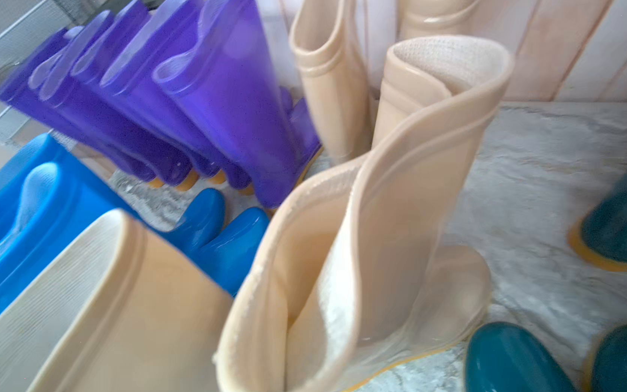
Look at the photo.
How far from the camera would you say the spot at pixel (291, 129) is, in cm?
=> 36.7 centimeters.
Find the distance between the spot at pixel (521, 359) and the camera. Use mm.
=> 243 millimeters.
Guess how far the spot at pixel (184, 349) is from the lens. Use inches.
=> 6.2 inches.
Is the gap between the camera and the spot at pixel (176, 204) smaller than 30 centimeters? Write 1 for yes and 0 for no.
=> 0
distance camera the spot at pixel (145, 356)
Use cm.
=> 13.3 centimeters.
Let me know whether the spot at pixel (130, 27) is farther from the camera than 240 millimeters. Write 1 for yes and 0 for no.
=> 1
